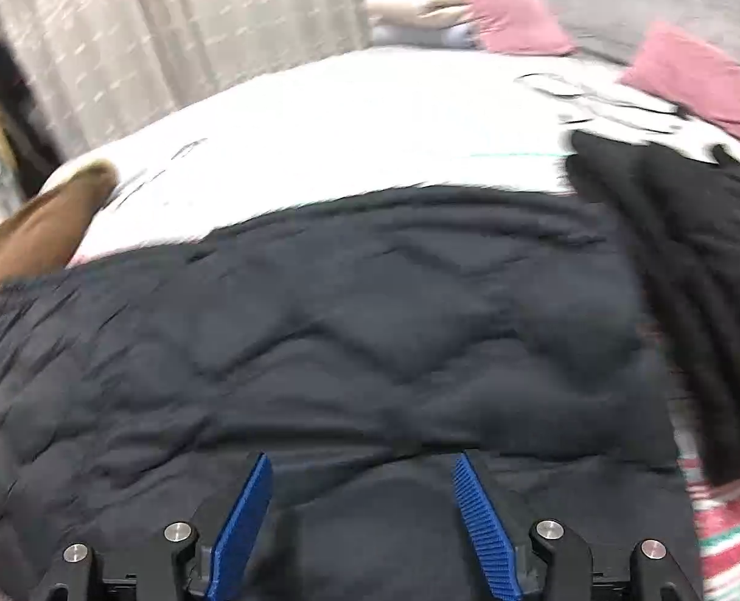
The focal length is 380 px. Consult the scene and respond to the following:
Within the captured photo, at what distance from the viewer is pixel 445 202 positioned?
228 millimetres

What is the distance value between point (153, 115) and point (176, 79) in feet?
0.830

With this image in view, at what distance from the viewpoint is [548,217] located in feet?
0.661

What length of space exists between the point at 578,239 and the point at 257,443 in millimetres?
200

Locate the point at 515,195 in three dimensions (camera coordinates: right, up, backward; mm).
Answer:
(91, 68, -218)

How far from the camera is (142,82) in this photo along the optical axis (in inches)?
63.62

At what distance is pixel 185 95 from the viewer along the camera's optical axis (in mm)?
1807

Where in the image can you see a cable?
(595,92)

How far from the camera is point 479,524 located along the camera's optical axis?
0.265 ft

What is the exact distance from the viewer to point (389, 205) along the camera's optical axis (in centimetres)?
23.4

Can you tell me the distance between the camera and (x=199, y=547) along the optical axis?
0.194ft

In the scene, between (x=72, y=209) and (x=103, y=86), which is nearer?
(x=72, y=209)

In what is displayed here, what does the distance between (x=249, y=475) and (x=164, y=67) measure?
2.420m

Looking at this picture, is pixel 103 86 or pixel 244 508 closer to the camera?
pixel 244 508

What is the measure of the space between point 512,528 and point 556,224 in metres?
0.179

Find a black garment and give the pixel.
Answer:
(729,298)

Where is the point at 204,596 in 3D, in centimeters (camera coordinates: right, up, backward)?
(-3.1, -5.4, -4.8)

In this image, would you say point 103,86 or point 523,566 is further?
point 103,86

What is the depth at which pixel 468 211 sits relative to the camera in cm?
21.5
